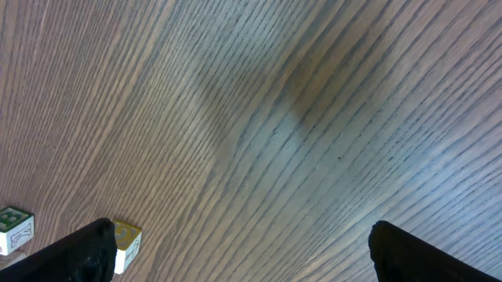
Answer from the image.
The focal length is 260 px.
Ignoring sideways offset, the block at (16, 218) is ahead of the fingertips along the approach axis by 13 centimeters.
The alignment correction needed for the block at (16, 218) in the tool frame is 24 centimeters left and 11 centimeters down.
